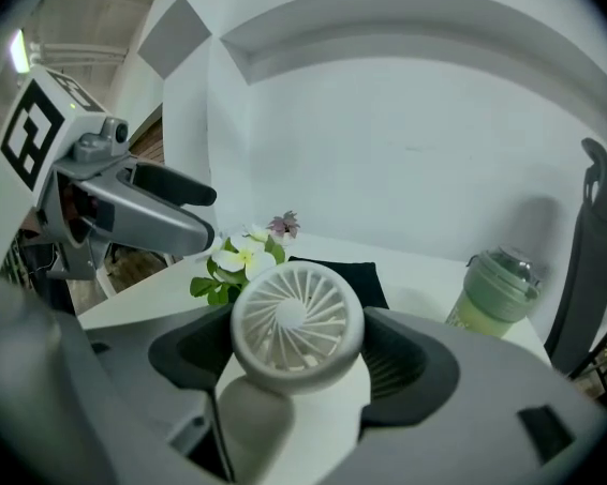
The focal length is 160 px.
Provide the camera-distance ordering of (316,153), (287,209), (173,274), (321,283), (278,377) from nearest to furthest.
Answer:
(278,377) → (321,283) → (173,274) → (316,153) → (287,209)

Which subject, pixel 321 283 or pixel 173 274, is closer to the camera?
pixel 321 283

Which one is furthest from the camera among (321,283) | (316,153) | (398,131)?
(316,153)

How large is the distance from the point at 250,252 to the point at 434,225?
52.3cm

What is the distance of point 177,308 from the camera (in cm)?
22.9

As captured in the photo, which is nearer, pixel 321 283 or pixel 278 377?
pixel 278 377

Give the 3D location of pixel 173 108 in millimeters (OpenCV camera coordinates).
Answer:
(-541, -540, 422)

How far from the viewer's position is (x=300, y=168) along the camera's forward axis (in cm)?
52.0

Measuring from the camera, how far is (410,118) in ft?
1.059

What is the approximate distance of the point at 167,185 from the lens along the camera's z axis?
140 mm

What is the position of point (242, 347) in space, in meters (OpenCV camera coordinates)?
(-0.032, 0.058, 0.077)

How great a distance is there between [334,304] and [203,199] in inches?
6.93

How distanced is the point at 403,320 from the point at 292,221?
1.212 ft

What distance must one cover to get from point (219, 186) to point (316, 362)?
0.574 m

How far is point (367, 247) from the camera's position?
44.6 cm

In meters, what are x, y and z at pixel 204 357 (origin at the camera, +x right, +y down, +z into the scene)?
(-0.052, 0.062, 0.069)

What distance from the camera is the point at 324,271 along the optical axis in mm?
99

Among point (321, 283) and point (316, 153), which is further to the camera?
point (316, 153)

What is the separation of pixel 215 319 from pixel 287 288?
0.046 metres

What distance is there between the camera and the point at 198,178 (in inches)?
19.16

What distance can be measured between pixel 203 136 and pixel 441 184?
748 millimetres

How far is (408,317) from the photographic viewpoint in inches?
3.10

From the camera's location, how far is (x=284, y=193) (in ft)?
1.917
